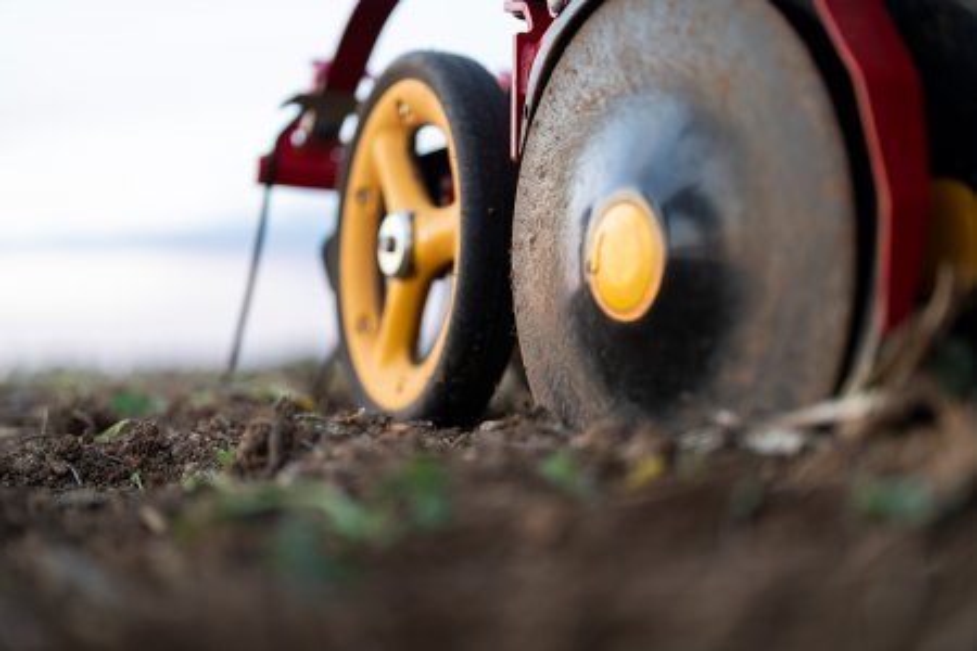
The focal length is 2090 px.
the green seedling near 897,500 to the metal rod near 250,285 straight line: 4ft
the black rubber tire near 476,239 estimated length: 1ft
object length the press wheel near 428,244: 1ft
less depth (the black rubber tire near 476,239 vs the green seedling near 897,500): The green seedling
